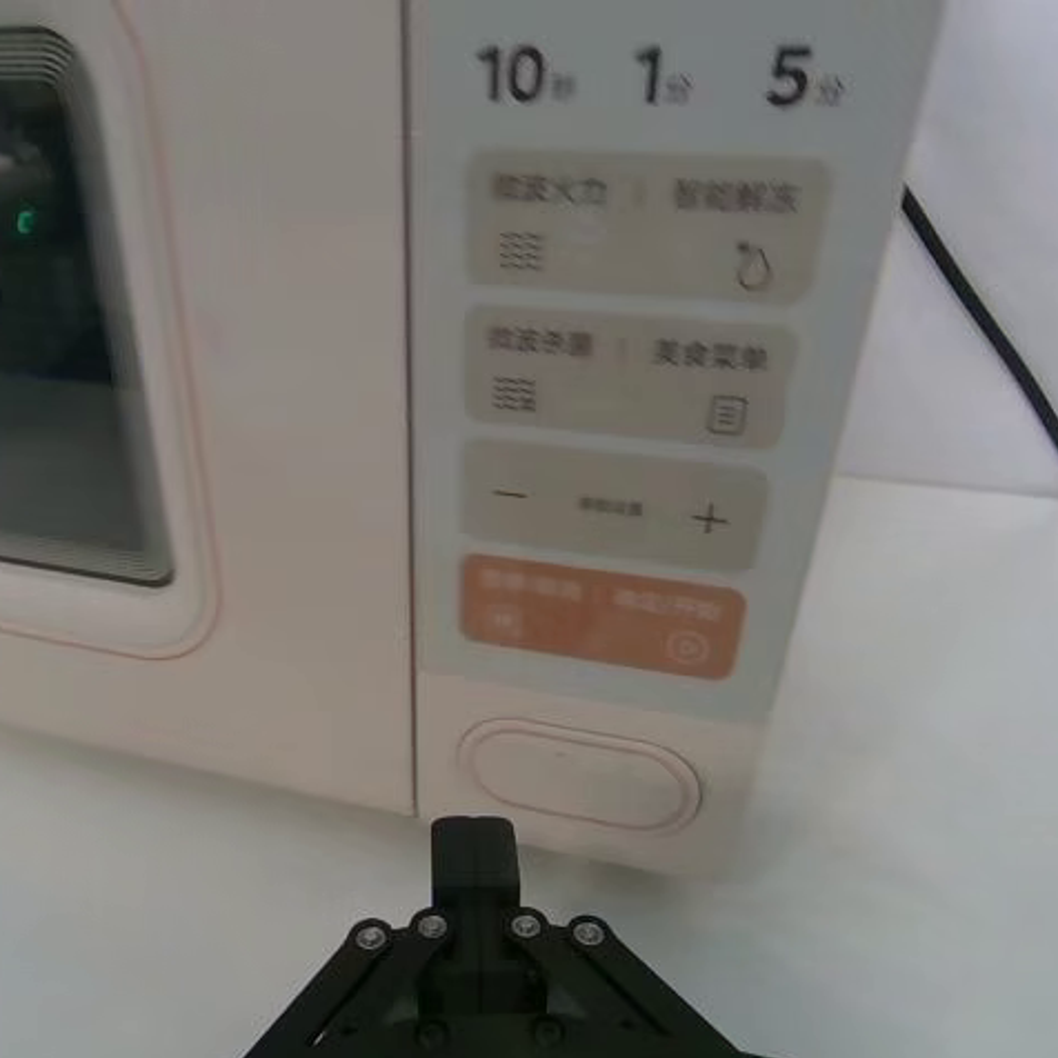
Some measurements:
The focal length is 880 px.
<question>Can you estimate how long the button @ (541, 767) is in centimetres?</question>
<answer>5.7</answer>
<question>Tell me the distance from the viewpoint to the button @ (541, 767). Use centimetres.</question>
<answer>21.3</answer>
